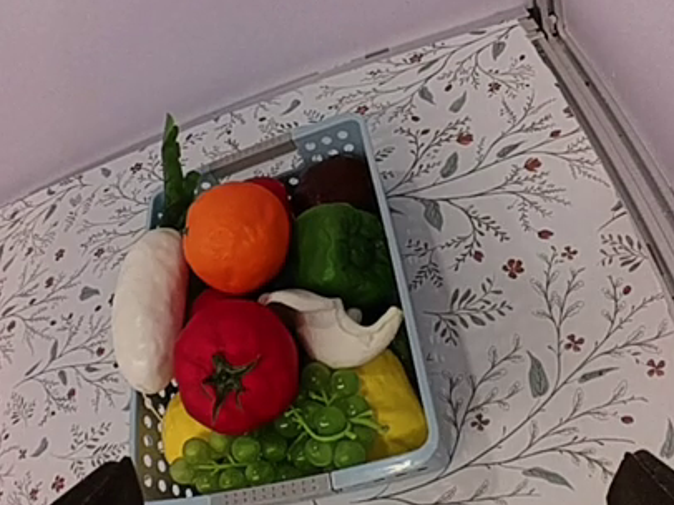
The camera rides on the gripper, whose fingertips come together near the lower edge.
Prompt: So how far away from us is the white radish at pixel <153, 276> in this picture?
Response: Maybe 37.2 cm.

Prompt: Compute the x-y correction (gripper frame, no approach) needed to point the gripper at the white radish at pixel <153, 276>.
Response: Shift 14.9 cm left and 11.5 cm down.

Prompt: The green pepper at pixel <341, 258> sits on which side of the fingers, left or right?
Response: Left!

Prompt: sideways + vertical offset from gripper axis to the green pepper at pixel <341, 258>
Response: It's 1.7 cm left and 9.8 cm down.

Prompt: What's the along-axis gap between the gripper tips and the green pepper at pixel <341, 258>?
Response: 25.2 cm along the approach axis.

